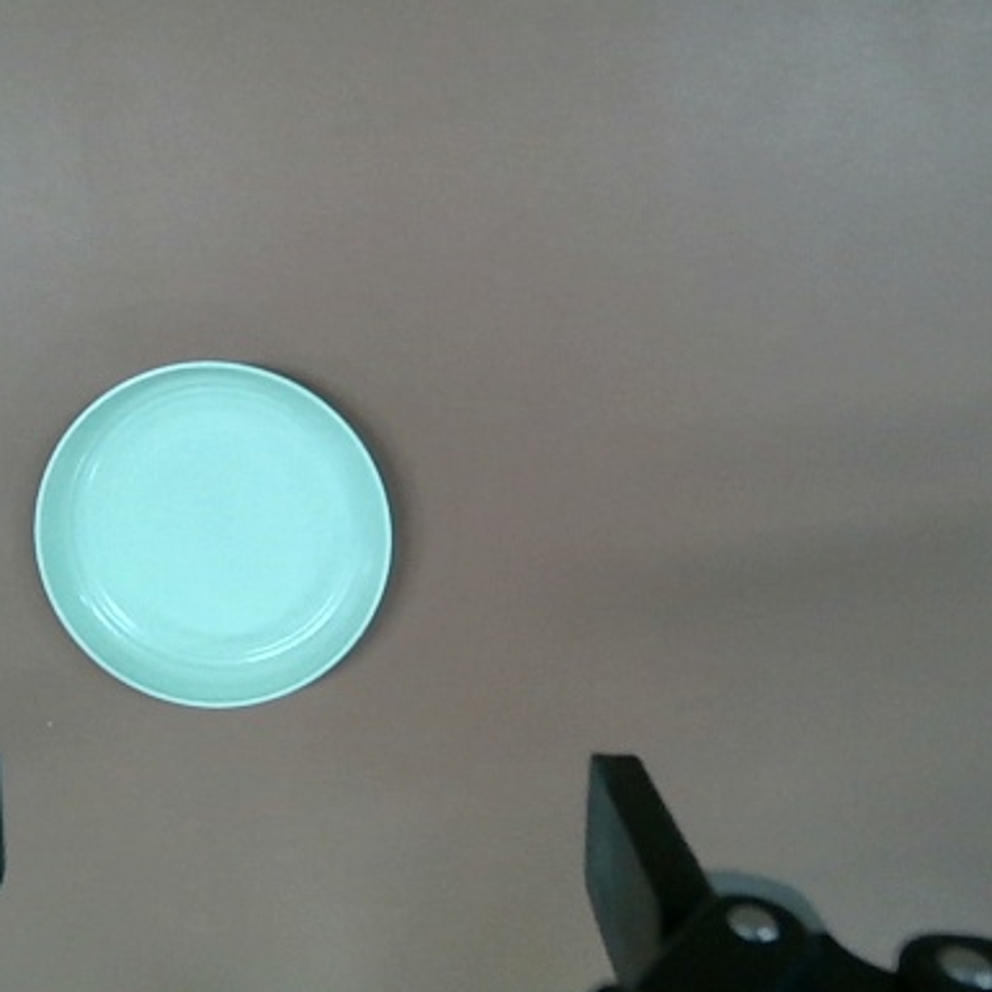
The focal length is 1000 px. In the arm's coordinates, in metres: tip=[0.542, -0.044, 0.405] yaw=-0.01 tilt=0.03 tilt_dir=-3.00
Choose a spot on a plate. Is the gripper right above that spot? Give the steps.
Plate: at (212, 501)
Going straight down, the gripper lands at: (364, 432)
Error right in the picture: about -0.088 m
Error up in the picture: about -0.039 m
Picture right, in the arm's axes = (cos(yaw), sin(yaw)) = (cos(-0.01), sin(-0.01)) = (1.000, -0.010)
Picture up, in the arm's axes = (-sin(yaw), cos(yaw)) = (0.010, 1.000)
Move = error right * picture right + error up * picture up = -0.088 * (1.000, -0.010) + (-0.039) * (0.010, 1.000) = (-0.088, -0.038) m
Target = tip + move = (0.542, -0.044) + (-0.088, -0.038) = (0.454, -0.082) m
Length of the move = sqrt((-0.088)^2 + (-0.038)^2) = 0.096 m
Lined up (within 0.02 m)? 0.096 >= 0.02, so no
